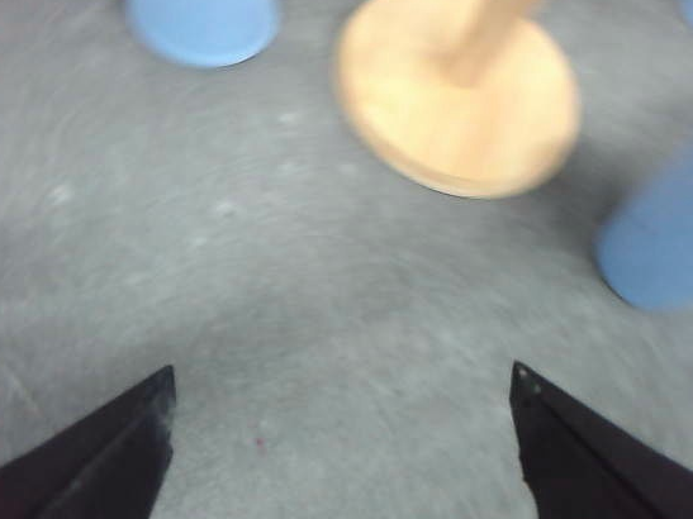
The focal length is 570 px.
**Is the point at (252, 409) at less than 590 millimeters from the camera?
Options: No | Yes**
Yes

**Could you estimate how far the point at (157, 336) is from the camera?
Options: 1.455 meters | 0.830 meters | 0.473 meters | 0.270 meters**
0.270 meters

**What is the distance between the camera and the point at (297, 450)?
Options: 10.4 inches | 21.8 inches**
10.4 inches

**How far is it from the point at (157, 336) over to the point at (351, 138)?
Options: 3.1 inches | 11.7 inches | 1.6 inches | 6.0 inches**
6.0 inches

